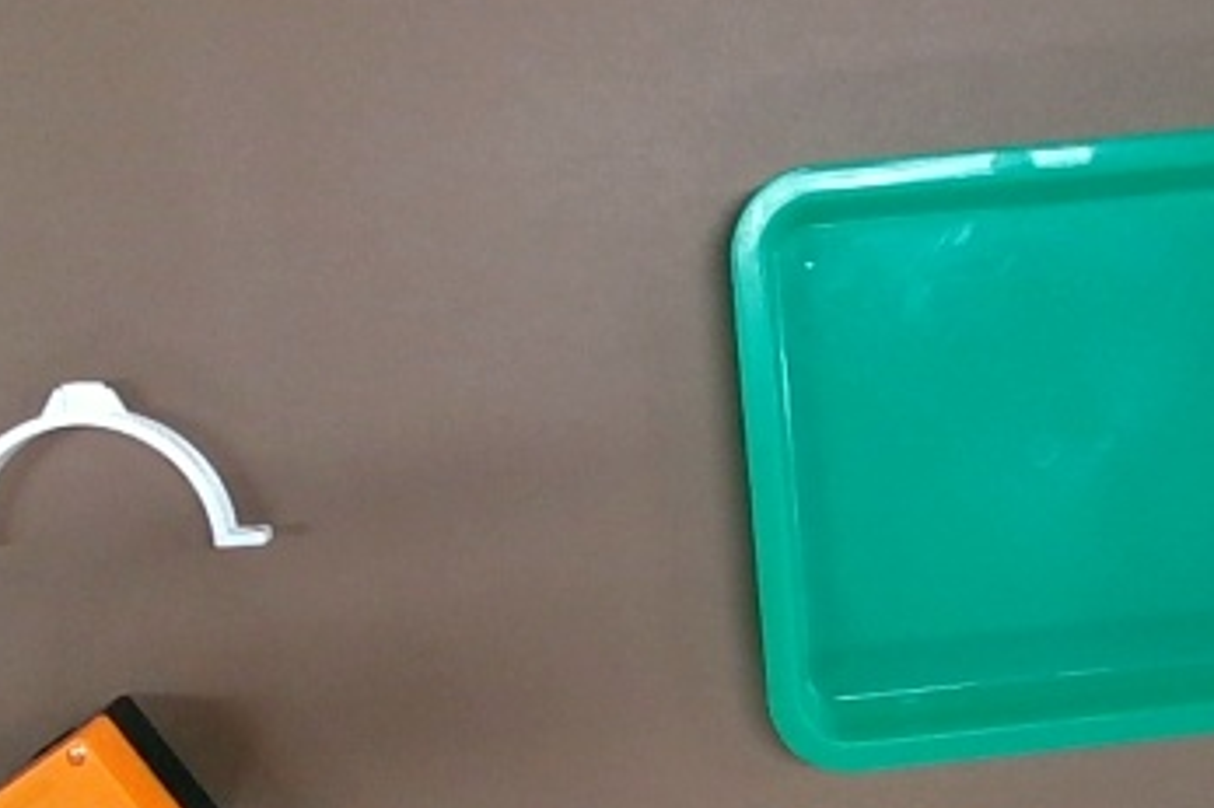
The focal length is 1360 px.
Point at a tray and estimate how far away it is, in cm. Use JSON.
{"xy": [1124, 421], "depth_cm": 61.0}
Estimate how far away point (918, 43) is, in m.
0.583
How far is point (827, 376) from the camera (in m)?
0.601
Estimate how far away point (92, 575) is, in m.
0.601
